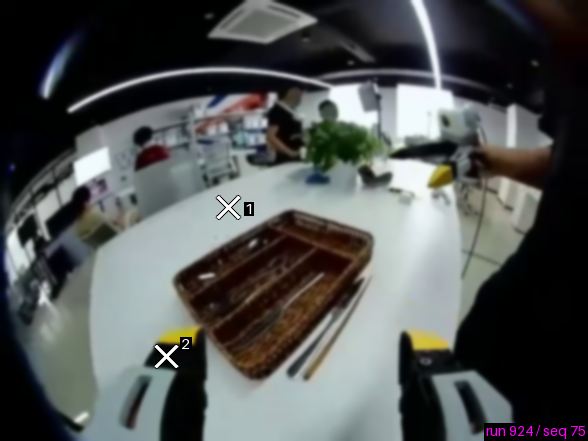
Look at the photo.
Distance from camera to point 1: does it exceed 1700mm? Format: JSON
{"answer": false}
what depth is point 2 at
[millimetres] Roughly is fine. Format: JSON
{"answer_mm": 62}
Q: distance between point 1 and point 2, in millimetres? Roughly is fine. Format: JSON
{"answer_mm": 725}
